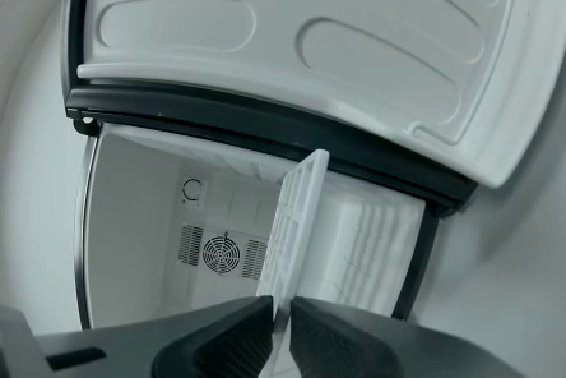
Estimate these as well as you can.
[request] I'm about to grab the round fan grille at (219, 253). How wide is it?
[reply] 3.2 in
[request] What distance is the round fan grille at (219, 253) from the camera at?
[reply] 16.1 in
